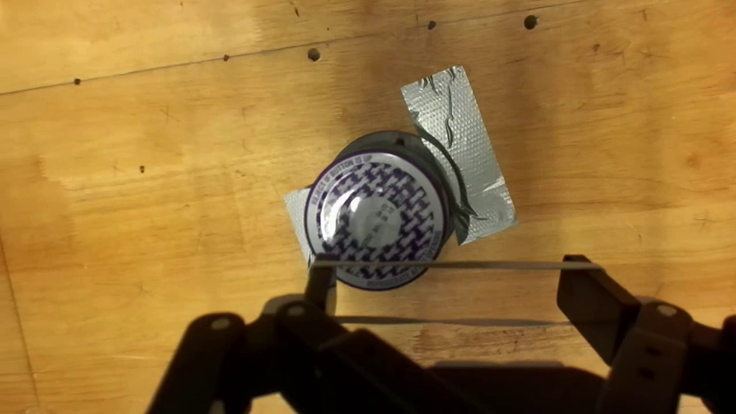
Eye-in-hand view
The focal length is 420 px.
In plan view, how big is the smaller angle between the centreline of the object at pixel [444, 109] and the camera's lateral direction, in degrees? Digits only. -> 69
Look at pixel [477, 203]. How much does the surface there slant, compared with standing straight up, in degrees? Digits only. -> 88
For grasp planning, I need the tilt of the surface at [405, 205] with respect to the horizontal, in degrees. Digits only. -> 7
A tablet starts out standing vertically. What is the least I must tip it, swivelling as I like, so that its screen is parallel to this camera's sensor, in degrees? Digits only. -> 82
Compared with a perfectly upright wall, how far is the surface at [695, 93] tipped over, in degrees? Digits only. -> 90
